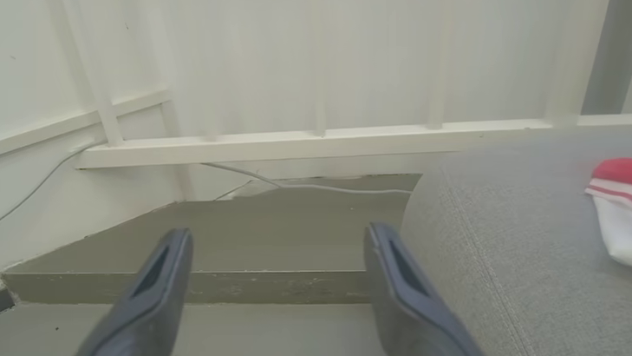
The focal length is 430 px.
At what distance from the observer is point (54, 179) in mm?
802

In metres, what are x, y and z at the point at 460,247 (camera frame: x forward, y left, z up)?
(0.403, -0.131, -0.064)

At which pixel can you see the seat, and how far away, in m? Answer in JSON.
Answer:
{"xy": [568, 304], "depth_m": 0.299}

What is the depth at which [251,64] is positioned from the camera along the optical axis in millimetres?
1022

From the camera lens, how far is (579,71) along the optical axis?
0.720 meters

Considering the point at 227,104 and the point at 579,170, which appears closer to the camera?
the point at 579,170

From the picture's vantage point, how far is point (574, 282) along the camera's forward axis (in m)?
0.313

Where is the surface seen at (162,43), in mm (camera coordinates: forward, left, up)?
(889, 326, 284)

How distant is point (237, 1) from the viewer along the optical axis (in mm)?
953

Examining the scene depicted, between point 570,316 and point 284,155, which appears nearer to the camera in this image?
point 570,316

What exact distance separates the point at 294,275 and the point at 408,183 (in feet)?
1.274

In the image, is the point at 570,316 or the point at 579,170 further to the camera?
the point at 579,170

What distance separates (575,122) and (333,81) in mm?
496

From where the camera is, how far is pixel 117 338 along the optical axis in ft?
0.232

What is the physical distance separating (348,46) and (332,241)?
1.494 feet

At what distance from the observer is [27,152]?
29.55 inches

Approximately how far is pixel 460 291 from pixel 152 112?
0.760 meters

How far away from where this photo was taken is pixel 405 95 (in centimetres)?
104.3
